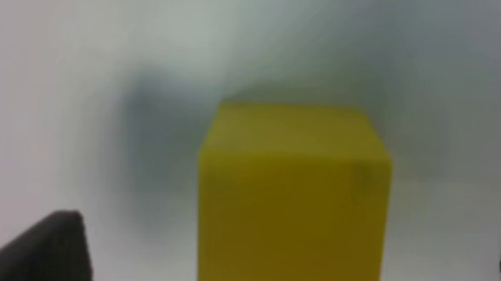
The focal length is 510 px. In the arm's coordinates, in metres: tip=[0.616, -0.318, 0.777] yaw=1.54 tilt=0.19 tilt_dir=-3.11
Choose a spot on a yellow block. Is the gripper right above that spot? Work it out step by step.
Yellow block: at (293, 176)
Going straight down, the gripper lands at: (290, 233)
Error right in the image: about 0.000 m
Error up in the image: about 0.017 m
Image right, in the arm's axes = (cos(yaw), sin(yaw)) = (cos(1.54), sin(1.54)) = (0.031, 1.000)
Image up, in the arm's axes = (-sin(yaw), cos(yaw)) = (-1.000, 0.031)
Move = error right * image right + error up * image up = 0.000 * (0.031, 1.000) + 0.017 * (-1.000, 0.031) = (-0.017, 0.001) m
New position = tip + move = (0.616, -0.318) + (-0.017, 0.001) = (0.599, -0.317) m
Length of the move = sqrt((-0.017)^2 + 0.001^2) = 0.017 m
Lined up (within 0.02 m)? 0.017 < 0.02, so yes
